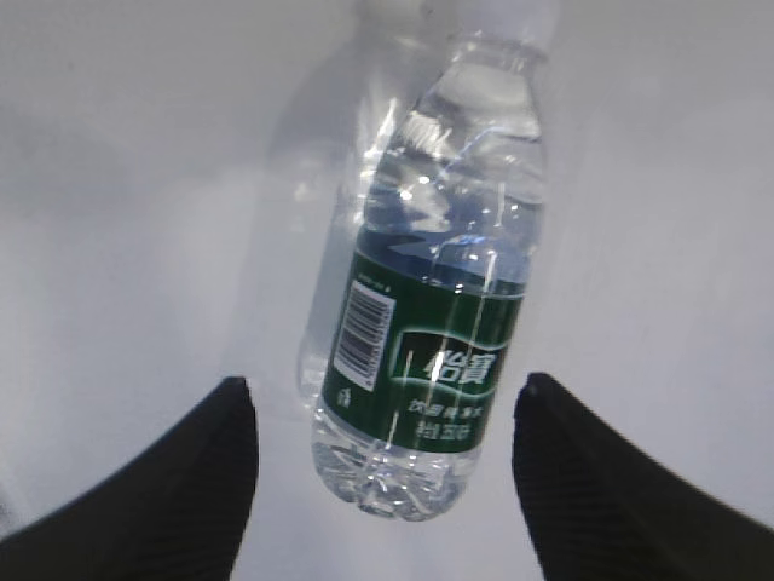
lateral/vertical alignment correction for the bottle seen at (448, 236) right: 2.1 centimetres, then up: 0.7 centimetres
